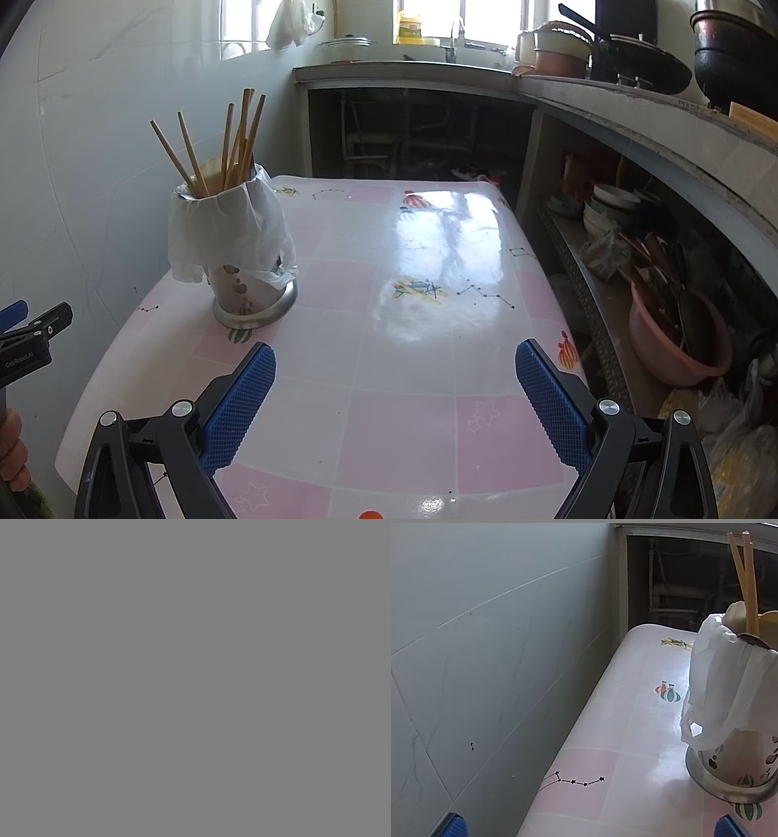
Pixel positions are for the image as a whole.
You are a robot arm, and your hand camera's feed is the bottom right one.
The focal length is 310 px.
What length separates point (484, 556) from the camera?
1.690 feet

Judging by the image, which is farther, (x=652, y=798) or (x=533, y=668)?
(x=533, y=668)

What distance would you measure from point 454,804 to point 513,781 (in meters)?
0.21

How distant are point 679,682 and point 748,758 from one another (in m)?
0.24

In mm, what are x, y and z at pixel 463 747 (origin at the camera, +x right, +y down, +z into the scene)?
(-225, 119, 525)

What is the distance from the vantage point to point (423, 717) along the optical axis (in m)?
0.43

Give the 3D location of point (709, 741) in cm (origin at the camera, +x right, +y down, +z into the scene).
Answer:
(10.7, 4.9, 24.1)

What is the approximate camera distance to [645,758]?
33.5 cm

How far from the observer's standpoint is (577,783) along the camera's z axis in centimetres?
30.6

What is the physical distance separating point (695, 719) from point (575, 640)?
736mm

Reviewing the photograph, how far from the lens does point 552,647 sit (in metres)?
0.82

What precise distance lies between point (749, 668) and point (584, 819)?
7.77 inches

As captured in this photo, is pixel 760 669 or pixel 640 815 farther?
pixel 640 815

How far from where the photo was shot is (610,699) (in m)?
0.45

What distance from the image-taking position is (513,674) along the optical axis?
2.159 feet

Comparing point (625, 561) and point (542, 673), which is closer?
point (542, 673)

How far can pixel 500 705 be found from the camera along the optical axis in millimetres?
628
